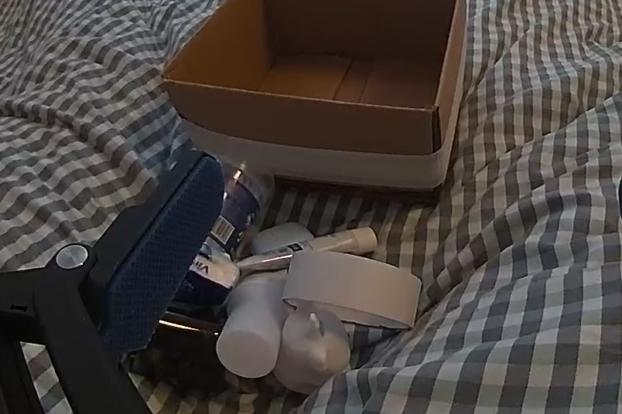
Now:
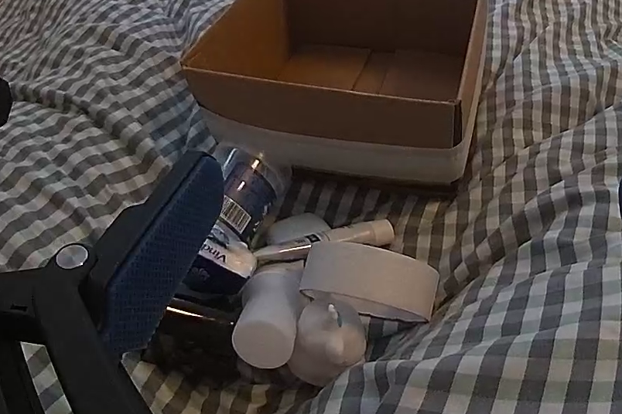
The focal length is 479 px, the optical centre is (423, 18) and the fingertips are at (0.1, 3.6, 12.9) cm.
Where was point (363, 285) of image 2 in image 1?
[346, 293]
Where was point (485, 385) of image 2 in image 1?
[466, 391]
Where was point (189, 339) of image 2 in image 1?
[176, 351]
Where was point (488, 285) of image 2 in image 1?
[470, 291]
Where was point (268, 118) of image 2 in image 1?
[249, 129]
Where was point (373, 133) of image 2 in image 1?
[353, 141]
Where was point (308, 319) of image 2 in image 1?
[291, 328]
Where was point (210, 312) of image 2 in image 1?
[195, 323]
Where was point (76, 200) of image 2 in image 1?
[62, 214]
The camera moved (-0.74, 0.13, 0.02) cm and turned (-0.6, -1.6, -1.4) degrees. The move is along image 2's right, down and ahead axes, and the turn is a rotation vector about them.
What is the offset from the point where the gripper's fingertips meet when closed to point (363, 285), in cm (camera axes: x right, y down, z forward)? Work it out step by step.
In image 1: (346, 293)
Lens distortion: too large to triangulate
Estimated depth ≈ 22.9 cm
Right of the camera ≈ -3.2 cm
Down from the camera ≈ 14.5 cm
From the fingertips = (right, down, depth) - fingertips = (-3.2, 14.5, 22.9) - (0.1, 3.6, 12.9) = (-3.3, 10.9, 10.0) cm
If I closed now, would that point be between the fingertips? no
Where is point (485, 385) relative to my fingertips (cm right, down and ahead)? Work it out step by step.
In image 1: (466, 391)
Lens distortion: too large to triangulate
Estimated depth ≈ 15.1 cm
Right of the camera ≈ 2.5 cm
Down from the camera ≈ 14.9 cm
From the fingertips = (right, down, depth) - fingertips = (2.5, 14.9, 15.1) - (0.1, 3.6, 12.9) = (2.4, 11.3, 2.2) cm
If I closed now, would that point be between the fingertips? no
